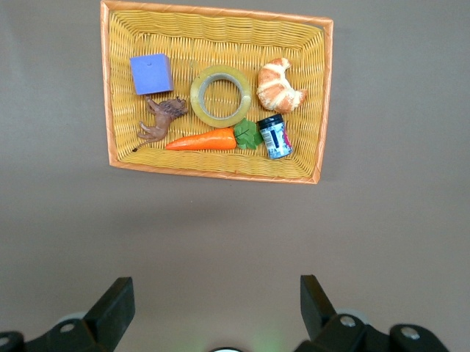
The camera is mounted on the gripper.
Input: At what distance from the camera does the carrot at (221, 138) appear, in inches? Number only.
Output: 21.2
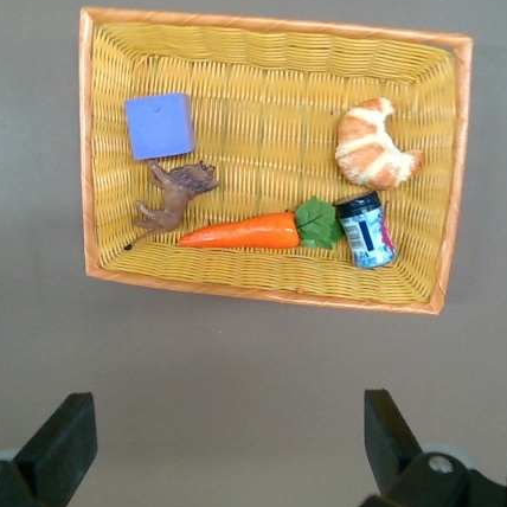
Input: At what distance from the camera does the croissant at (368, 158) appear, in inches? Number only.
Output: 18.9
